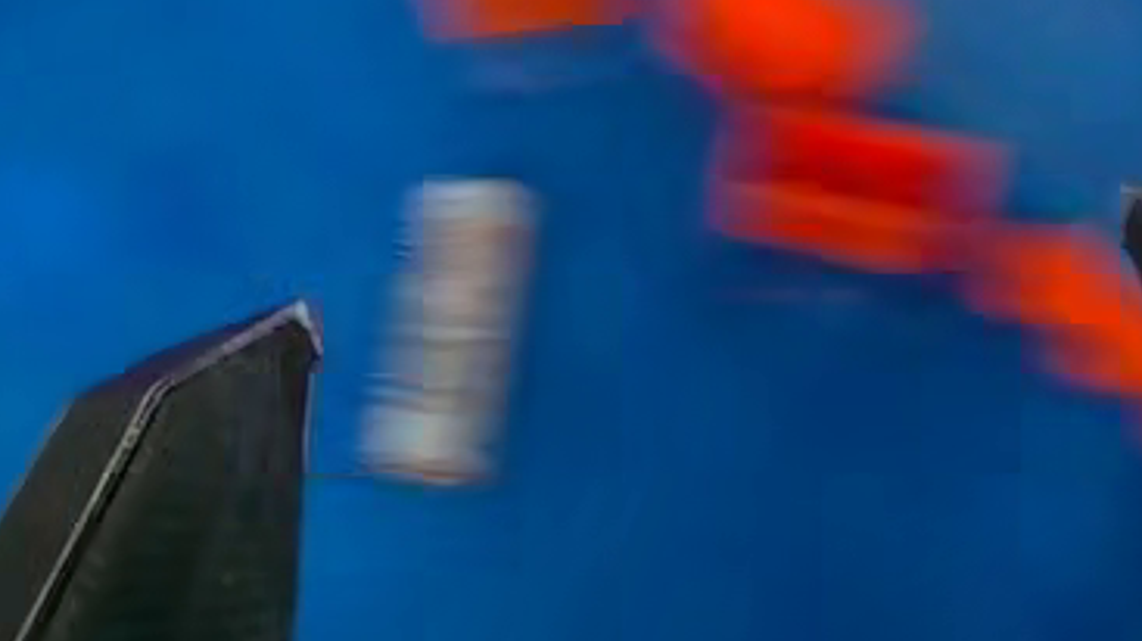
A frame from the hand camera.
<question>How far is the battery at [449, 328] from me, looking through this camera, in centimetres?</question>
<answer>It's roughly 18.2 centimetres from the lens.</answer>
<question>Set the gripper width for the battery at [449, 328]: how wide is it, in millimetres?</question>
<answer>About 20 millimetres.</answer>
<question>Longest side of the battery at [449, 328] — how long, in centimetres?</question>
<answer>That's around 4.8 centimetres.</answer>
